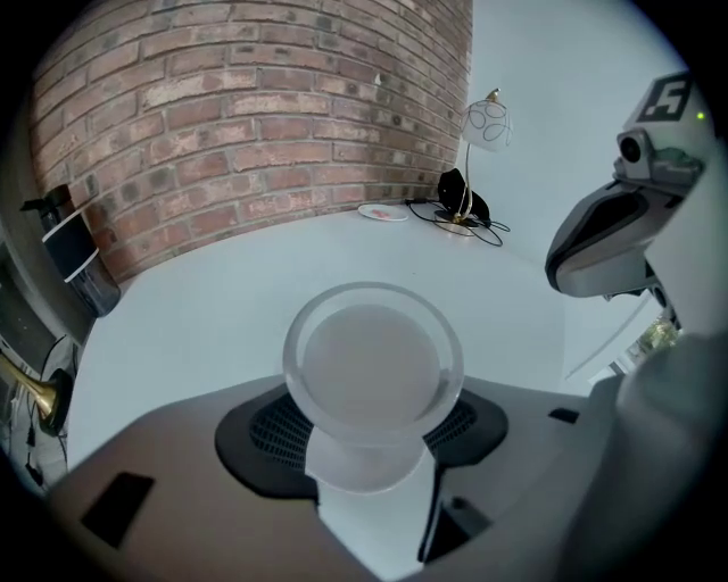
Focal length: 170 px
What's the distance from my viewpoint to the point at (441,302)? About 22.8 cm from the camera.
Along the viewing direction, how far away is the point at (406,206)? 60.0 cm or so.
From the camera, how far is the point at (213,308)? Maybe 18.7 cm.
